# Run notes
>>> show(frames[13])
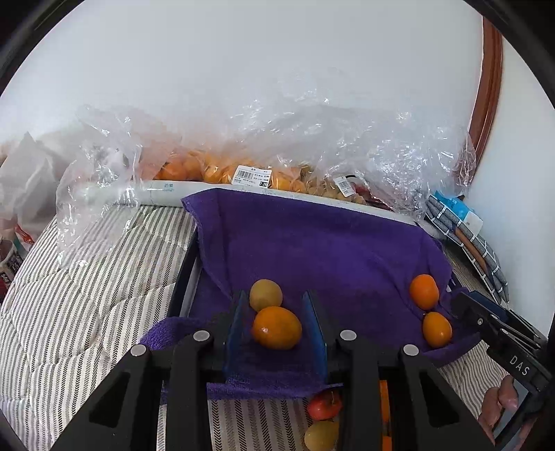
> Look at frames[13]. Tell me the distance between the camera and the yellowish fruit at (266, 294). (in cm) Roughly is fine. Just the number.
16
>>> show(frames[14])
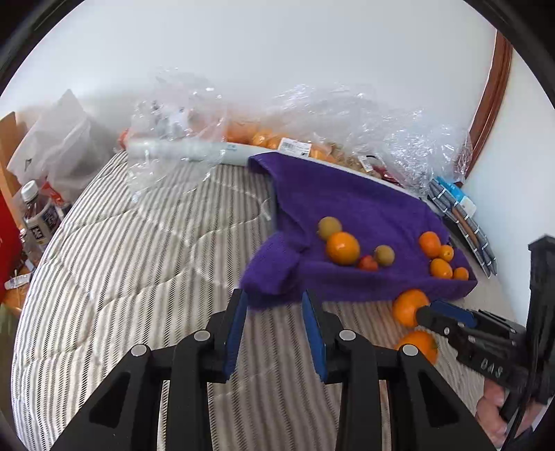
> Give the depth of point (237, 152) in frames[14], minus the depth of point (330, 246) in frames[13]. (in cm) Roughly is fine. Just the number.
4
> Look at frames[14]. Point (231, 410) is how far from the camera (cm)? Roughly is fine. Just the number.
10
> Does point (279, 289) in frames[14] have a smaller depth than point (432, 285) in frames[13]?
Yes.
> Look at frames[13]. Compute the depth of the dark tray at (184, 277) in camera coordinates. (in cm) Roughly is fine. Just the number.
15
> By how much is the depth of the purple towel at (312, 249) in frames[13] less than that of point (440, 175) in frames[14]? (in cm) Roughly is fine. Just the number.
12
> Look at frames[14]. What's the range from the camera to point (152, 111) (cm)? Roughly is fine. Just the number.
22
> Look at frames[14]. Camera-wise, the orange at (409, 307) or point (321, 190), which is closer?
orange at (409, 307)
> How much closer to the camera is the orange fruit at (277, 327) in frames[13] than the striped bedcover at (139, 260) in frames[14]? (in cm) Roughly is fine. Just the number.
3
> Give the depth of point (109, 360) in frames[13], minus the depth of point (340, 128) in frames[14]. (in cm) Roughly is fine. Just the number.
-29
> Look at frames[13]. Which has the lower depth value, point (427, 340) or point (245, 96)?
point (427, 340)
